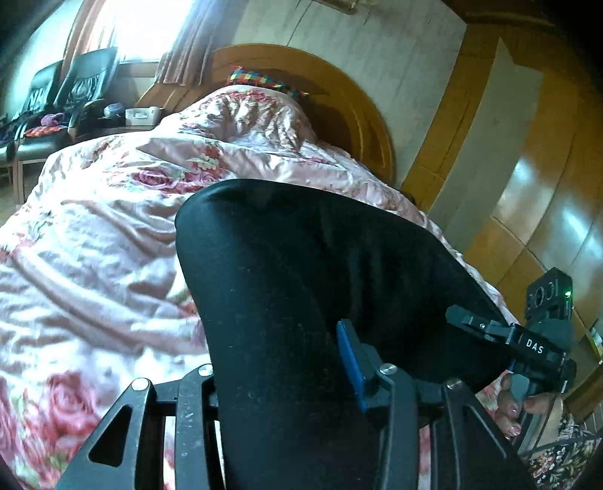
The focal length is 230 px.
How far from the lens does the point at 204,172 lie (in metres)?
0.48

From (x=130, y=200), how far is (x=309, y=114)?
62.10 inches

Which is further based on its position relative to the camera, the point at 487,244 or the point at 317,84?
the point at 317,84

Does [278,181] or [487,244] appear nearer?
[278,181]

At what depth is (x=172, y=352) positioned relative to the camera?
0.642 feet

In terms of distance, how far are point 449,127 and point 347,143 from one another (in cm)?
97.1

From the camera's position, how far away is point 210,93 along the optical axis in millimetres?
1202

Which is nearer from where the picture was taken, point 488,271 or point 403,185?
point 488,271

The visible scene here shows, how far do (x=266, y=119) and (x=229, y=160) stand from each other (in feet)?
2.41

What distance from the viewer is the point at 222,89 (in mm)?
1026

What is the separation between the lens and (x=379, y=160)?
1796mm

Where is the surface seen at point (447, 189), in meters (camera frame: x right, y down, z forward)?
(0.990, -0.487, 1.230)

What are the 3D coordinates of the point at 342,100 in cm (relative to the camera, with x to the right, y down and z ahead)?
(34.4, -122.9, 141.3)

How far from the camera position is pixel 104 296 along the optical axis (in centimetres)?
18.5

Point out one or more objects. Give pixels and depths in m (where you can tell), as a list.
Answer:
- curved wooden headboard (358, 113): 1.498 m
- black pants (302, 287)
- pink rose-print quilt (94, 245)

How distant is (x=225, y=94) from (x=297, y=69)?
61.8cm

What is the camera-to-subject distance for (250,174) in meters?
0.56

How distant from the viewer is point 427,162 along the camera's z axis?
1.74 metres
